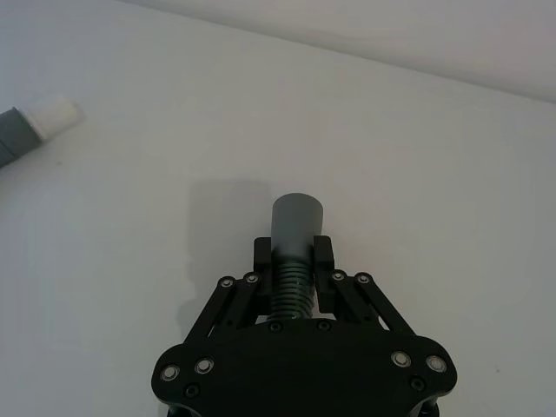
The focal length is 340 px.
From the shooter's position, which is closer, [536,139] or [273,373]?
[273,373]

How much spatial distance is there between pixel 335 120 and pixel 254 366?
209 millimetres

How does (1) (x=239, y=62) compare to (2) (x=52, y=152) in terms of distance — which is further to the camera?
(1) (x=239, y=62)

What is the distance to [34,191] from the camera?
0.706 ft

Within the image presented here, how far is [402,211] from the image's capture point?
22.0 centimetres

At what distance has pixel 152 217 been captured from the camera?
0.210 meters

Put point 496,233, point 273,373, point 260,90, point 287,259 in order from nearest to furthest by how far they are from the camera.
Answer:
point 273,373 → point 287,259 → point 496,233 → point 260,90

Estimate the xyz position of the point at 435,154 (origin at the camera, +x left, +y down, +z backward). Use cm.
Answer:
(-11.4, -4.0, -24.9)

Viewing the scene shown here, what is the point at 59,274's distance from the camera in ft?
0.614

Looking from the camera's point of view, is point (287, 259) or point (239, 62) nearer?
point (287, 259)

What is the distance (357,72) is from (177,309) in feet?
0.825

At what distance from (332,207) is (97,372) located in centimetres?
15.6

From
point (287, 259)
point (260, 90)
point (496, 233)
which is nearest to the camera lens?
point (287, 259)

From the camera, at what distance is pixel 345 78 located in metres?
0.302

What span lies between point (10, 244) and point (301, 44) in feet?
0.950

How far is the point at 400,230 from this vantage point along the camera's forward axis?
0.695ft

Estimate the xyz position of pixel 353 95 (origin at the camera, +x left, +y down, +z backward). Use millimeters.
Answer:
(-62, -95, -287)

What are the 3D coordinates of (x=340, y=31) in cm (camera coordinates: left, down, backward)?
(-6.0, -17.6, -33.9)

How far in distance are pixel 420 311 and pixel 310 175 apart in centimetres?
10.8

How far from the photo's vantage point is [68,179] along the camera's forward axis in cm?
22.2

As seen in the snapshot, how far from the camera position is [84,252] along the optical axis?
0.640 ft

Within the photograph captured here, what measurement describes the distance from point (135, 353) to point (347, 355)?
11.5cm

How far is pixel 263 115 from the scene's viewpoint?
0.887ft
